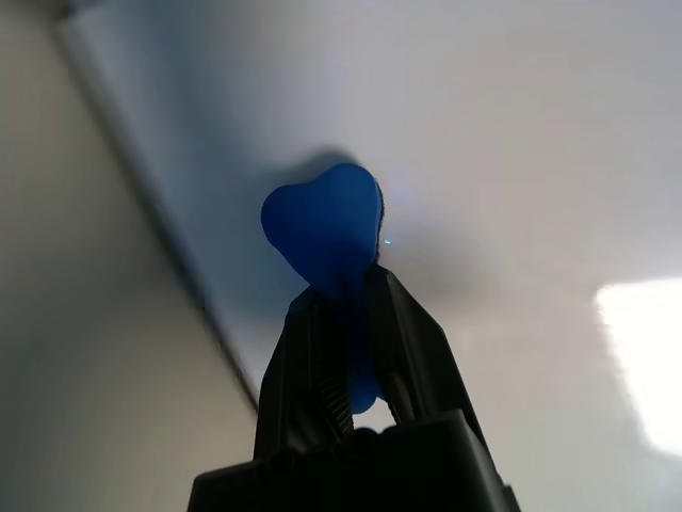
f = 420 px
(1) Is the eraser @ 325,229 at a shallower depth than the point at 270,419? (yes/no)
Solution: no
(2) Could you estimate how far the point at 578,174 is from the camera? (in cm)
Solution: around 13.3 cm
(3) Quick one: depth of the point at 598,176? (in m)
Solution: around 0.132 m
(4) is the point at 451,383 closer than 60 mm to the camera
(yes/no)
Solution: no
